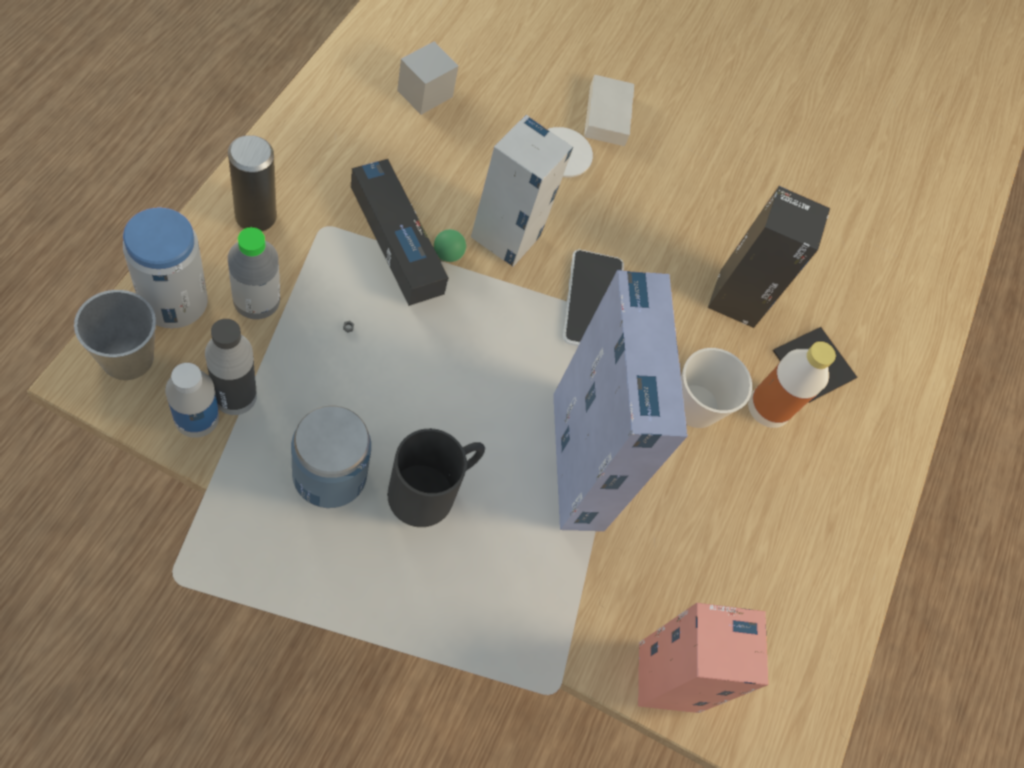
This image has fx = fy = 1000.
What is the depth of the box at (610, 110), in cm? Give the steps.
True size ≈ 6.3 cm
Edge pixels: (588, 107), (631, 113)
Size in the image = sqrt((631 - 588)^2 + (113 - 107)^2) = 43 px
Distance = focal length * true size / size in the image = 1000 * 6.3 / 43 = 146.5 cm
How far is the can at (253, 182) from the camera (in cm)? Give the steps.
True size ≈ 5.1 cm
Edge pixels: (231, 184), (275, 182)
Size in the image = sqrt((275 - 231)^2 + (184 - 182)^2) = 44 px
Distance = focal length * true size / size in the image = 1000 * 5.1 / 44 = 115.9 cm
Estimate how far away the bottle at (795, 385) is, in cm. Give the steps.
True size ≈ 5.7 cm
Edge pixels: (776, 366), (809, 399)
Size in the image = sqrt((809 - 776)^2 + (399 - 366)^2) = 47 px
Distance = focal length * true size / size in the image = 1000 * 5.7 / 47 = 121.3 cm
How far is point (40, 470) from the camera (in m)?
1.87
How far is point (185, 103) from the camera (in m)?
2.29
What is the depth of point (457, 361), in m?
1.25
